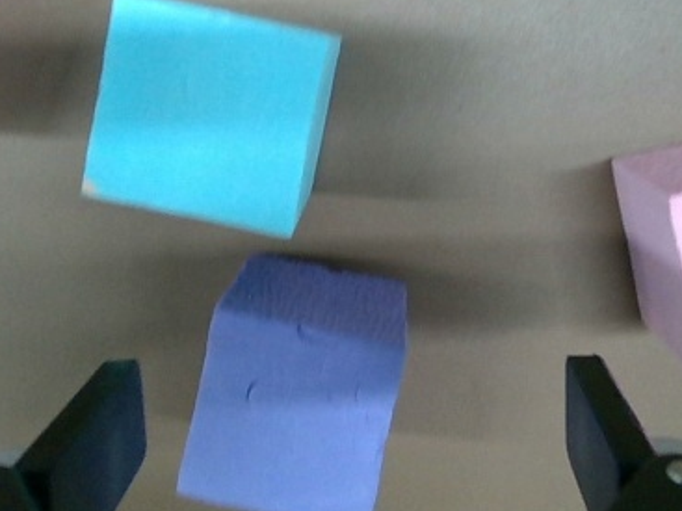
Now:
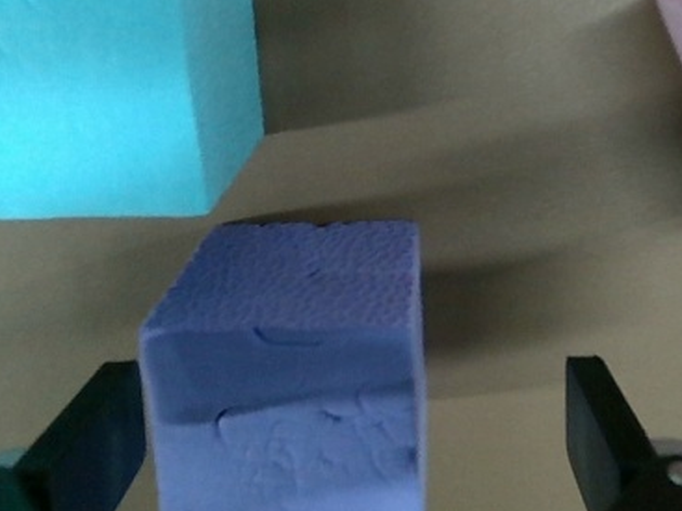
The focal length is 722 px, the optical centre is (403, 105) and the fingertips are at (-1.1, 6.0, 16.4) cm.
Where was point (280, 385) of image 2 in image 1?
[302, 372]
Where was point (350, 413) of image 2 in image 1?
[347, 404]
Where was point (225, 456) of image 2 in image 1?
[247, 415]
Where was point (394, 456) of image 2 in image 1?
[369, 445]
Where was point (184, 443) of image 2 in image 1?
[220, 398]
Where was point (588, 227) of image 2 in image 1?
[529, 318]
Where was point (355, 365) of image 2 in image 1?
[360, 369]
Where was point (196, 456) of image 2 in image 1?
[226, 410]
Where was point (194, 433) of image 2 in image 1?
[230, 393]
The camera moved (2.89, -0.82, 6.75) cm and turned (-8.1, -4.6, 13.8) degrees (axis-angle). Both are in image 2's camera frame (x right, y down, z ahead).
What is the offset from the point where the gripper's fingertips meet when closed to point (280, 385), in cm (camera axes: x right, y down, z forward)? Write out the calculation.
Same point in image 1: (302, 372)
Lens distortion: small
With the camera's turn undone = (302, 372) rotated by (8.1, 4.6, -13.8) degrees = (415, 270)
Shift in x = 415 - 280 = 135 px
Pixels from centre = 415 - 403 = 12 px
Depth = (focal length · move right - pixels from centre · move ahead) / shift = (722 · 2.89 - 12 · 6.75) / 135 = (2086.58 - 81) / 135 = 2005.58 / 135 = 14.9 cm
Right of the camera = (x - centre x) · depth / focal length = (280 - 403) · 14.9 / 722 = -2.5 cm
Down from the camera = (y - centre y) · depth / focal length = (385 - 105) · 14.9 / 722 = 5.8 cm
Offset = (right, down, depth) - fingertips = (-2.5, 5.8, 14.9) - (-1.1, 6.0, 16.4) = (-1.4, -0.2, -1.5) cm
Would the fingertips close on that exact spot? yes
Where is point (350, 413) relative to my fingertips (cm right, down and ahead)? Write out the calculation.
Same point in image 1: (347, 404)
Lens distortion: small
With the camera's turn undone = (347, 404) rotated by (8.1, 4.6, -13.8) degrees = (464, 289)
Shift in y = 289 - 413 = -124 px
Pixels from centre = 289 - 105 = 184 px
Depth = (focal length · move down - pixels from centre · move ahead) / shift = (722 · (-0.82) - 184 · 6.75) / (-124) = (-592.04 - 1242) / (-124) = -1834.04 / (-124) = 14.8 cm
Right of the camera = (x - centre x) · depth / focal length = (350 - 403) · 14.8 / 722 = -1.1 cm
Down from the camera = (y - centre y) · depth / focal length = (413 - 105) · 14.8 / 722 = 6.3 cm
Offset = (right, down, depth) - fingertips = (-1.1, 6.3, 14.8) - (-1.1, 6.0, 16.4) = (0.0, 0.3, -1.6) cm
Would the fingertips close on that exact spot? yes
